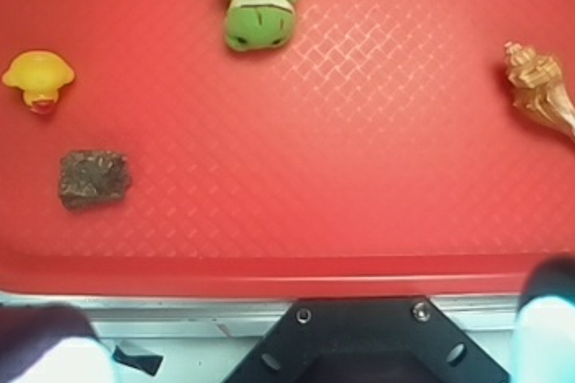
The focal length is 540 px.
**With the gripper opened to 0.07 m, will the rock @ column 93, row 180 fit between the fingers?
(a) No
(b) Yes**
(b) Yes

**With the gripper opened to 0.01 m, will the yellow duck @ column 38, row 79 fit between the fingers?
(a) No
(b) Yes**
(a) No

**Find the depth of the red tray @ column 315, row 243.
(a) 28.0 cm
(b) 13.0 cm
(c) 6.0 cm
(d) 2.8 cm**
(a) 28.0 cm

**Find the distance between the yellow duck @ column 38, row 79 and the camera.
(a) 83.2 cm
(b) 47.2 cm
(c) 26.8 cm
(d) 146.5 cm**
(c) 26.8 cm

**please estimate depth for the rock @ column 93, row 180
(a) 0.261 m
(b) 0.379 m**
(a) 0.261 m

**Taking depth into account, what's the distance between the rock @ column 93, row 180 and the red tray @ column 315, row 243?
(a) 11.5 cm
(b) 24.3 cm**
(a) 11.5 cm

